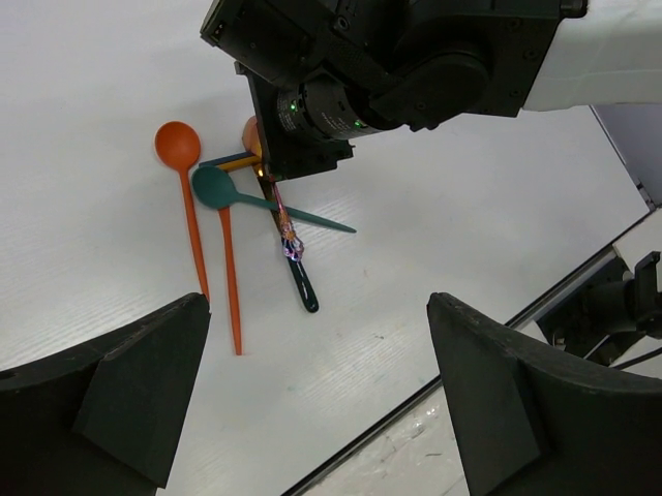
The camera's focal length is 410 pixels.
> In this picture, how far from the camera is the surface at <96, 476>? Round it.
8cm
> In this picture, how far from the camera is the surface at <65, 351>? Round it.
9cm
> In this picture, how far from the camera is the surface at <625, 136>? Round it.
68cm
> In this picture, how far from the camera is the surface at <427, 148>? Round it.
51cm
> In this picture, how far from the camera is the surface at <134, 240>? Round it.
36cm
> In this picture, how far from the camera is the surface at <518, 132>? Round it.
58cm
